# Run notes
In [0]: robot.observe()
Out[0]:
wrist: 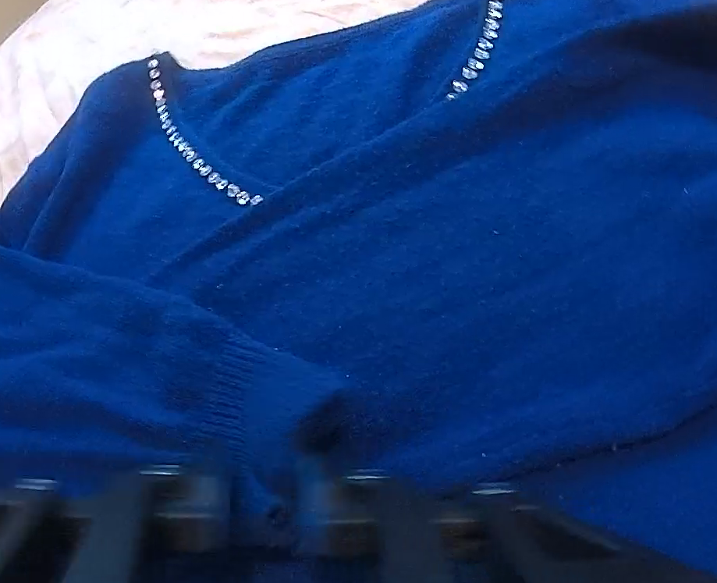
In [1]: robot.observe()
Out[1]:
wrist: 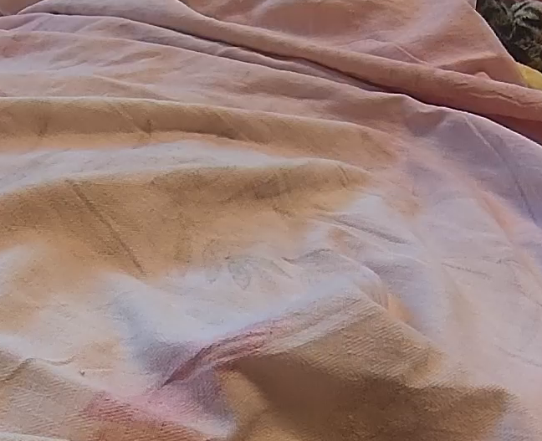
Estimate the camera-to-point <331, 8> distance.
The depth is 16.8 in.

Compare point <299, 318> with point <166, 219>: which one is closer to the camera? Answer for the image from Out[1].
It looks like point <299, 318> is nearer.

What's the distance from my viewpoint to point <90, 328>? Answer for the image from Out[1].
Estimated at 6.3 in.

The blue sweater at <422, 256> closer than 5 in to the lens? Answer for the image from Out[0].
nope

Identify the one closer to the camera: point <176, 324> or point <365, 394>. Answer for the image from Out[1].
It looks like point <365, 394> is nearer.

